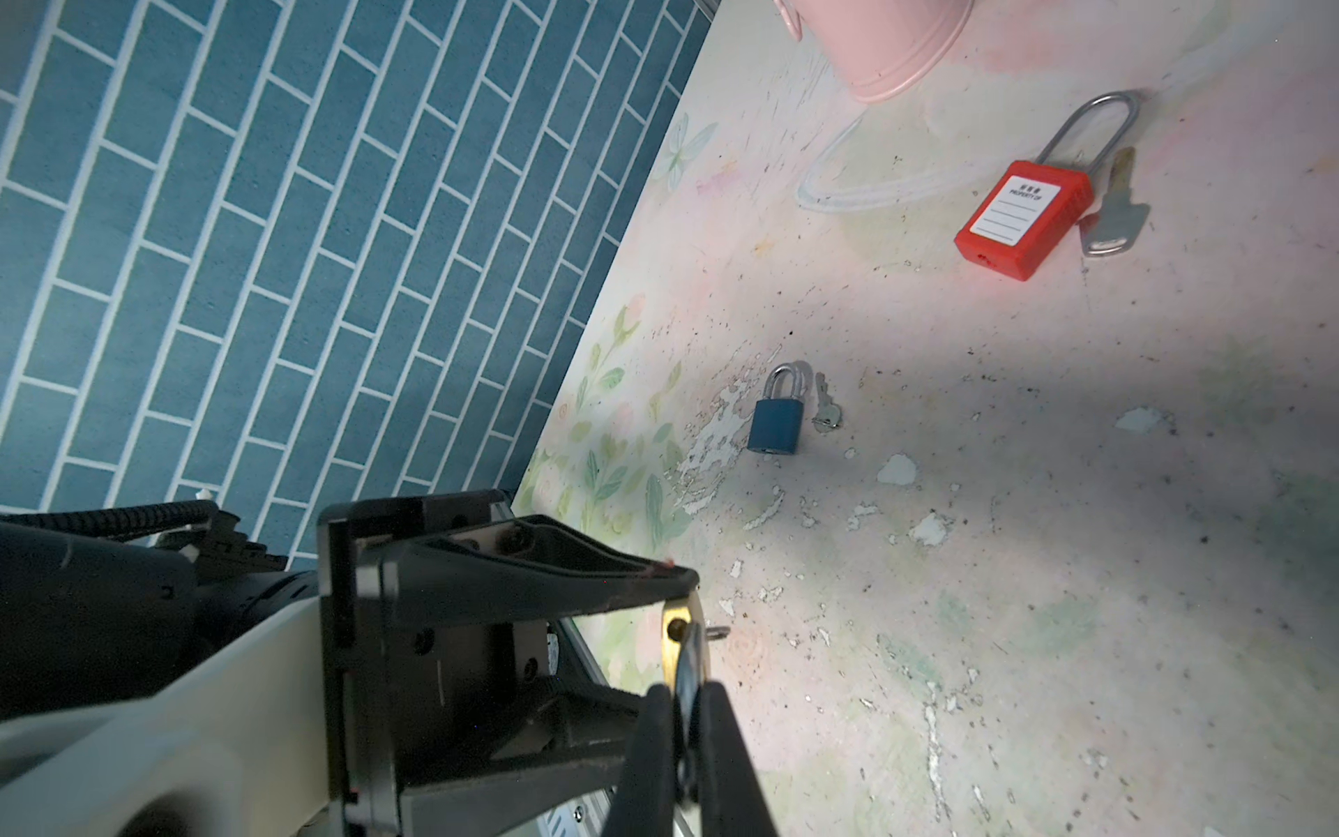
Would cropping away the left half of the photo leave the small key at pixel (1109, 231) in it? Yes
Would the padlock at pixel (1029, 210) be on the left or right hand side of a person looking over the camera's shoulder? Right
